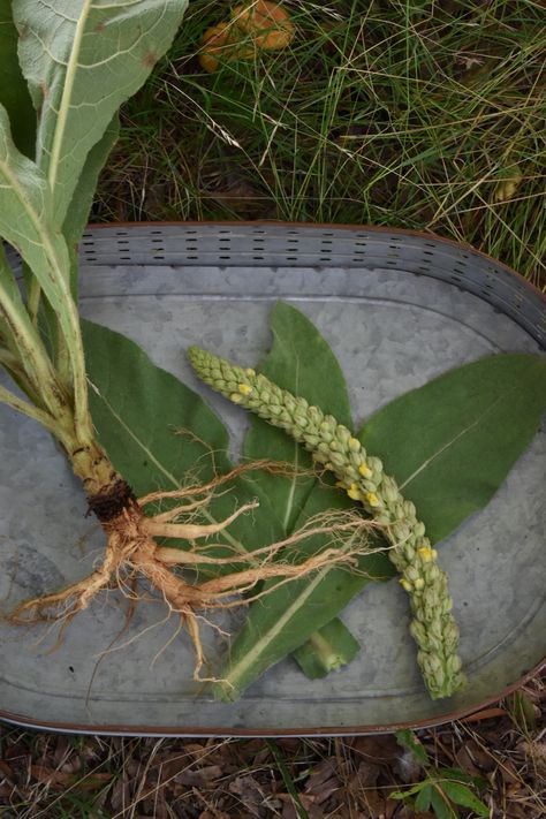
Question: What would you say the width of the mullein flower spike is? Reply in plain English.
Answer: 24 millimeters, roughly.

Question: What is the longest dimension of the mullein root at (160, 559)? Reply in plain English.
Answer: Probably 221 millimeters.

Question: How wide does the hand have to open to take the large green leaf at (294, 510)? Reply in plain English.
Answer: 72 millimeters wide.

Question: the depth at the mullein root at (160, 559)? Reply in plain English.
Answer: The camera is 790 millimeters from the mullein root at (160, 559).

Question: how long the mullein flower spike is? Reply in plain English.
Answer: Estimated 263 millimeters.

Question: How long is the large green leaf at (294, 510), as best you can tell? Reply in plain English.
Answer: around 220 millimeters

